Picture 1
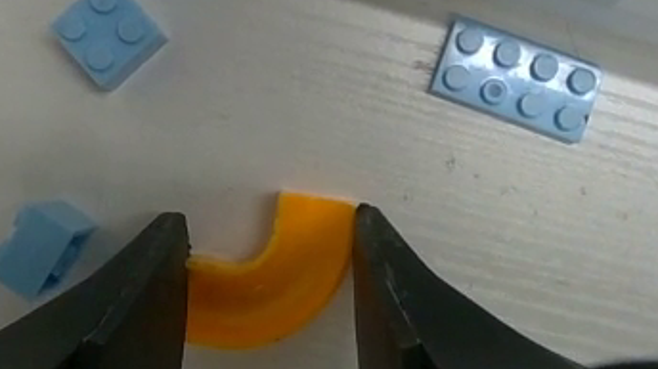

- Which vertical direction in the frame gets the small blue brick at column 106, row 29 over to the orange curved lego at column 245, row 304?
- Down
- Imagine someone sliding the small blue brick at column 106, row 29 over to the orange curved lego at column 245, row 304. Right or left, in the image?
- Right
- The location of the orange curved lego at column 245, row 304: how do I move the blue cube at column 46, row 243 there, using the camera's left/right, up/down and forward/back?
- Right: 3.6 centimetres; down: 1.3 centimetres; forward: 1.0 centimetres
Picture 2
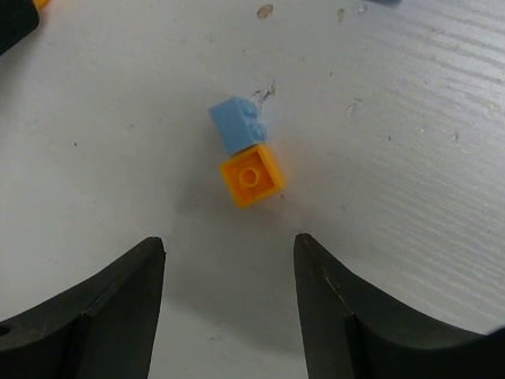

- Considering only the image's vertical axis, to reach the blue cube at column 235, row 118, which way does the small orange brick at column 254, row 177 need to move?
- Up
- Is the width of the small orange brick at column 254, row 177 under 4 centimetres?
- Yes
